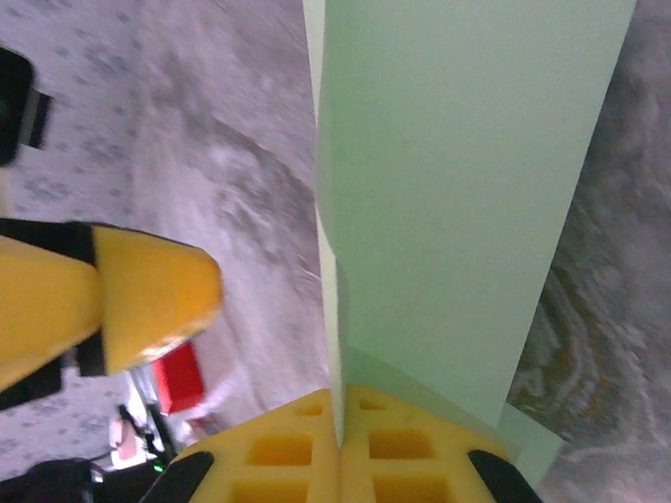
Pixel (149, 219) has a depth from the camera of 0.493 m.
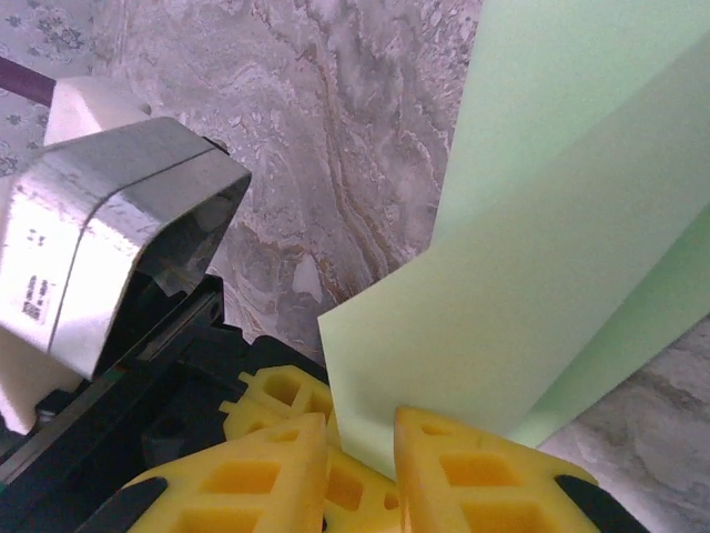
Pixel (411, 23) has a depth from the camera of 0.133 m.
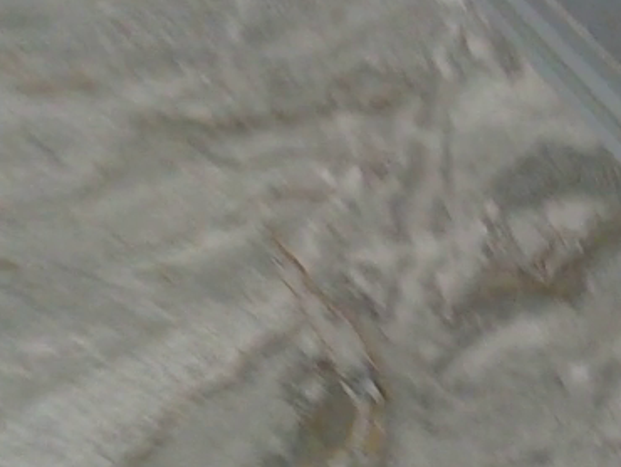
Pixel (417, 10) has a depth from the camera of 0.310 m.
